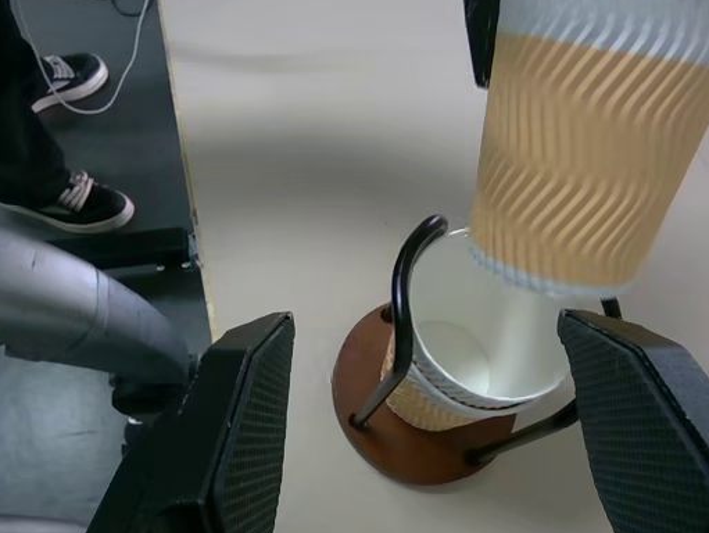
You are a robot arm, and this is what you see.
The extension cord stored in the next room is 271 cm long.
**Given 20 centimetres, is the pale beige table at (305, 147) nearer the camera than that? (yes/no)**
no

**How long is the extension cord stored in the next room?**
271 cm

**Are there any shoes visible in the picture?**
Yes, a pair of dark shoes with white laces can be seen on the floor.

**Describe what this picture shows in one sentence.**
Between two black gripper fingers, a ribbed paper cup stands in a holder with a round brown base and black rods on a pale table, with another ribbed cup above it and a person's shoes visible on the floor.

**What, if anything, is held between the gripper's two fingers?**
Nothing; the fingers are open.

